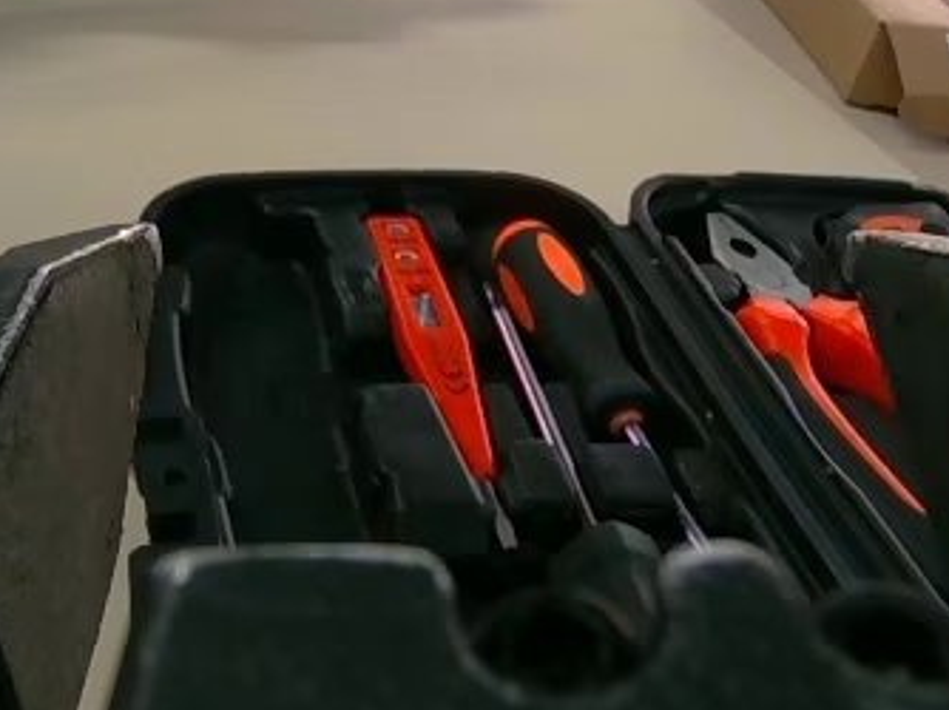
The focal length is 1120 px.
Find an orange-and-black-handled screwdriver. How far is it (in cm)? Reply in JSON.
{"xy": [549, 293], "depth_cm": 30.9}
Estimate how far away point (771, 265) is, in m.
0.342
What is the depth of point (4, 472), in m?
0.064
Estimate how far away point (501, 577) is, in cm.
23.9
